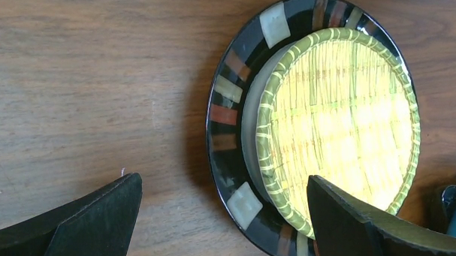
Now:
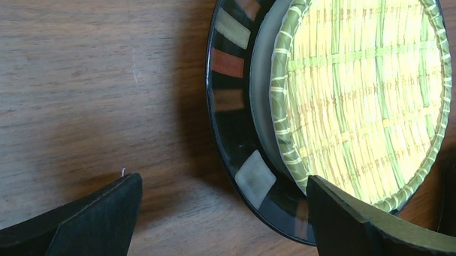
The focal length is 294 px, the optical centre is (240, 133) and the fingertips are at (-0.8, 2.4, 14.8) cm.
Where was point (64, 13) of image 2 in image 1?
[105, 77]
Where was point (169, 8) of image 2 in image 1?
[182, 70]
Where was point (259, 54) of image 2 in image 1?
[249, 107]
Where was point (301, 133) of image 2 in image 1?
[283, 169]
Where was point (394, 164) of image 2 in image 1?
[369, 197]
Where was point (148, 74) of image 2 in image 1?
[163, 120]
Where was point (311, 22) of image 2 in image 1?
[291, 81]
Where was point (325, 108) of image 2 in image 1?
[305, 149]
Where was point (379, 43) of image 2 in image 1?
[353, 95]
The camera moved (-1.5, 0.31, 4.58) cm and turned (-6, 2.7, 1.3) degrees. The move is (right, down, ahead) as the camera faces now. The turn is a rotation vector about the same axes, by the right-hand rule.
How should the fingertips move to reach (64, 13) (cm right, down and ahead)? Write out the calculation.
Same point in image 1: (105, 77)
Lens distortion: small
With the camera's turn undone = (105, 77) rotated by (6, -2.7, -1.3) degrees = (82, 46)
Disparity in y = 46 - 13 = 33 px
Pixels from centre = 46 - 133 = -87 px
Depth = (focal length × move down - pixels from centre × move ahead) / disparity = (294 × 0.31 - (-87) × 4.58) / 33 = (91.14 - (-398.46)) / 33 = 489.6 / 33 = 14.8 cm
Right of the camera = (x - centre x) × depth / focal length = (64 - 240) × 14.8 / 294 = -8.9 cm
Down from the camera = (y - centre y) × depth / focal length = (13 - 133) × 14.8 / 294 = -6.0 cm
From the fingertips = (right, down, depth) - fingertips = (-8.9, -6.0, 14.8) - (-0.8, 2.4, 14.8) = (-8.1, -8.4, 0.0) cm
Between the fingers? no
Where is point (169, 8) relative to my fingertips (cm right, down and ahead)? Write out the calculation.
Same point in image 1: (182, 70)
Lens distortion: small
With the camera's turn undone = (182, 70) rotated by (6, -2.7, -1.3) degrees = (164, 38)
Disparity in y = 38 - 8 = 30 px
Pixels from centre = 38 - 133 = -95 px
Depth = (focal length × move down - pixels from centre × move ahead) / disparity = (294 × 0.31 - (-95) × 4.58) / 30 = (91.14 - (-435.1)) / 30 = 526.24 / 30 = 17.5 cm
Right of the camera = (x - centre x) × depth / focal length = (169 - 240) × 17.5 / 294 = -4.2 cm
Down from the camera = (y - centre y) × depth / focal length = (8 - 133) × 17.5 / 294 = -7.4 cm
From the fingertips = (right, down, depth) - fingertips = (-4.2, -7.4, 17.5) - (-0.8, 2.4, 14.8) = (-3.4, -9.8, 2.7) cm
Between the fingers? no
